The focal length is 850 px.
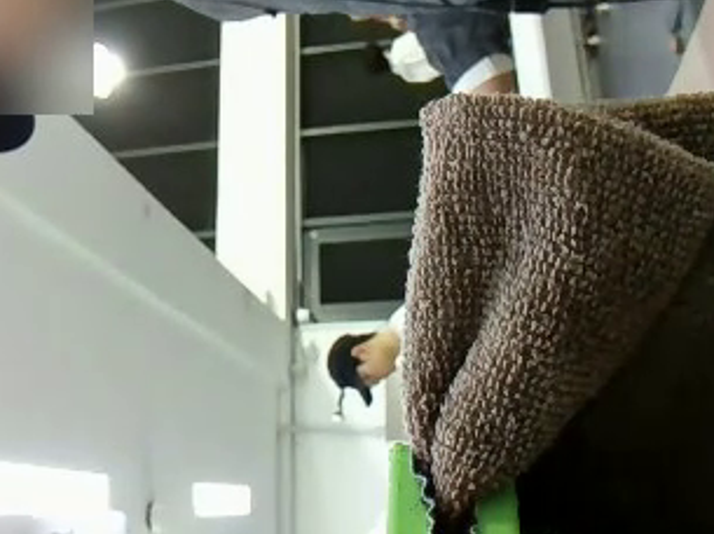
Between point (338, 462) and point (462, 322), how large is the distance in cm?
596.2

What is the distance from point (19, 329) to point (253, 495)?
105.71 inches

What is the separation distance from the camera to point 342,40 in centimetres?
683.9

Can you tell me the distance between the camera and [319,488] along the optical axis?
5.86 metres

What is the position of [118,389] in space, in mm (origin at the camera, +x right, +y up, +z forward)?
(-1012, -530, 3520)

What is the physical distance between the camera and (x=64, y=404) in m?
3.05

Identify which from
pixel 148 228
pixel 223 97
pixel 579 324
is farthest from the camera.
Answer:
pixel 223 97

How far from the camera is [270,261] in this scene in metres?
6.18

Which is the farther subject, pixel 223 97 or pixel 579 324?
pixel 223 97

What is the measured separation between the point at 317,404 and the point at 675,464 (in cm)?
602.2

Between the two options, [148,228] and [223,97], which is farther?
[223,97]

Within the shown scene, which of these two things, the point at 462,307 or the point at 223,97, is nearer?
the point at 462,307

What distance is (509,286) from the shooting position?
0.12 metres

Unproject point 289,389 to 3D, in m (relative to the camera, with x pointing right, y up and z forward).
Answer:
(-0.479, -0.883, 6.072)

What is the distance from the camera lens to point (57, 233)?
313.9 centimetres

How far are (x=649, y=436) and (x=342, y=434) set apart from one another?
5994mm

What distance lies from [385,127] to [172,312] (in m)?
3.07

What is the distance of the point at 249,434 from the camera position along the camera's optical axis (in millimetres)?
5209

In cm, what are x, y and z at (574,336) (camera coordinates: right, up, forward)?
(3.0, -1.0, 11.6)

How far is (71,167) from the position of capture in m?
3.29

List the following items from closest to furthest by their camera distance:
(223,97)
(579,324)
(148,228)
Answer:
(579,324), (148,228), (223,97)

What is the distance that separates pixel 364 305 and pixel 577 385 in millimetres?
6453

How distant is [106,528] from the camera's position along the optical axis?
10.613 feet
